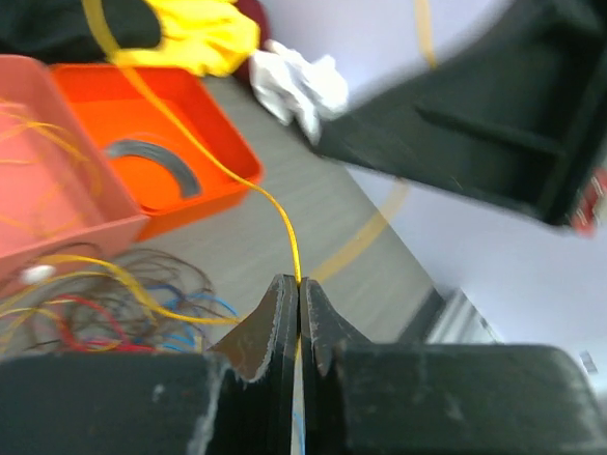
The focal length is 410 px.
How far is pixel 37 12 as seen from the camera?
423mm

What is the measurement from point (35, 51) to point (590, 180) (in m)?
0.49

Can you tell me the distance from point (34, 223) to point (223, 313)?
7.62 inches

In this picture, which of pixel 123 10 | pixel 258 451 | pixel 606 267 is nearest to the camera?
pixel 258 451

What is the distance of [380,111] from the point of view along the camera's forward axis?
13.6 cm

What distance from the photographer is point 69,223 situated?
1.245 feet

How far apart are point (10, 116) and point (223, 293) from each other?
275mm

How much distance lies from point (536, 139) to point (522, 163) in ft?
0.03

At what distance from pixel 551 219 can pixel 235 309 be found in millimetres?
354

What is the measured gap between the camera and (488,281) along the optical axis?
2.357 feet

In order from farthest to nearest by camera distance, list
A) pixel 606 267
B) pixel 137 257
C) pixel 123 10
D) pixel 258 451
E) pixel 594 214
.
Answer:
pixel 606 267, pixel 123 10, pixel 137 257, pixel 594 214, pixel 258 451

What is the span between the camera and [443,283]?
29.05 inches

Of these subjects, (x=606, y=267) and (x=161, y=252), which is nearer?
(x=161, y=252)

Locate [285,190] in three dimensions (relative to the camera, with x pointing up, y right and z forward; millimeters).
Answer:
(55, -26, 612)

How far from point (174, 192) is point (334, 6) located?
482 millimetres

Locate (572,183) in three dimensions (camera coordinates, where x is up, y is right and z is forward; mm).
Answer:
(14, 88, 131)

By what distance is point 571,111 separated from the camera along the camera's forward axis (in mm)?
132

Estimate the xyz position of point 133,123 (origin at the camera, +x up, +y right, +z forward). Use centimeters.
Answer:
(12.6, -20.6, 49.5)

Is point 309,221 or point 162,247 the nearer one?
point 162,247

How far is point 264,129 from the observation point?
2.185ft

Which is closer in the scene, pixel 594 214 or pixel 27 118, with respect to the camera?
pixel 594 214

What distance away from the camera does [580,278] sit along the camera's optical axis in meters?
0.64

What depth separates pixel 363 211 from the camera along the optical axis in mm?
712
